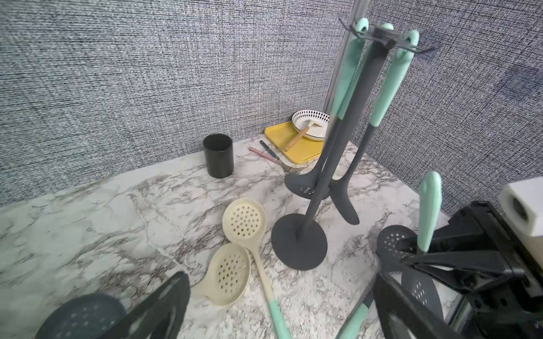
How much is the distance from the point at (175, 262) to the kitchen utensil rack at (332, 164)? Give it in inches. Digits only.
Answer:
14.2
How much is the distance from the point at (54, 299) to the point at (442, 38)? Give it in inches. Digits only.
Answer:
40.2
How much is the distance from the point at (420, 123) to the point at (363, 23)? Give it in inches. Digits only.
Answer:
22.3
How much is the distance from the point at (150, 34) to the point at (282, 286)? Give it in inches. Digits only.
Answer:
23.5
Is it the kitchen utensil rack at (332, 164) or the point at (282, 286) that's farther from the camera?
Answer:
point at (282, 286)
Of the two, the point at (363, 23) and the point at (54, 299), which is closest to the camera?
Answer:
point at (363, 23)
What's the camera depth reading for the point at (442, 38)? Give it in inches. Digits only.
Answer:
20.7
